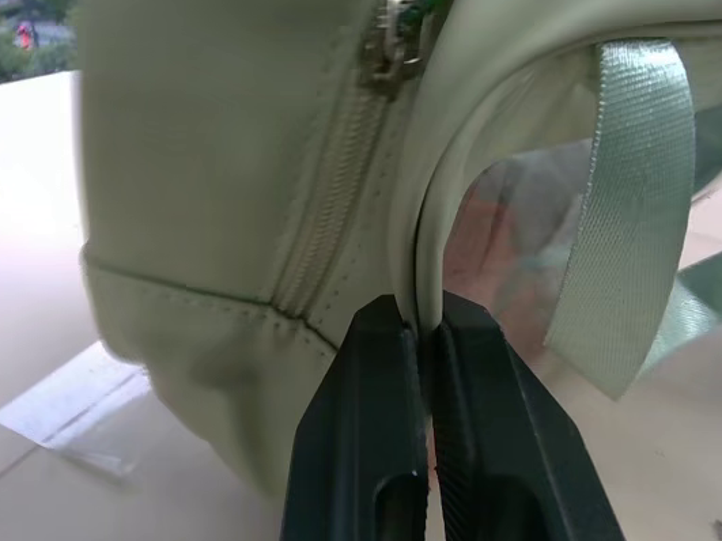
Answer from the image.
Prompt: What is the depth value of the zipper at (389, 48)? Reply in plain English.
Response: About 3.2 inches.

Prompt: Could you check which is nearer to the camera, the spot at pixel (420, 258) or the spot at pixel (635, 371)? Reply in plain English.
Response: That would be the spot at pixel (420, 258).

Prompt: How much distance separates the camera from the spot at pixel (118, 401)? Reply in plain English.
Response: Close to 8.0 inches.

